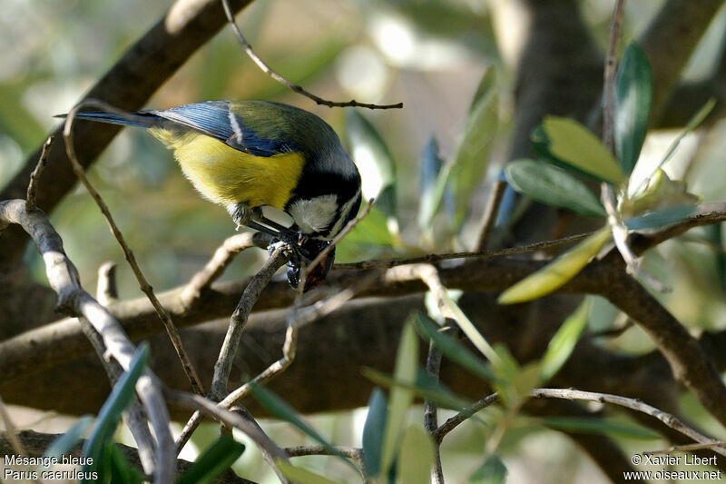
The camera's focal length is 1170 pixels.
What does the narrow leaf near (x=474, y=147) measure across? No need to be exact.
11 millimetres
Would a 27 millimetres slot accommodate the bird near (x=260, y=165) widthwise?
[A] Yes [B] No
[B] No
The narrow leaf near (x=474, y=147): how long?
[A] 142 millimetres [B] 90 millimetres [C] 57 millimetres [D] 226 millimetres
[C] 57 millimetres
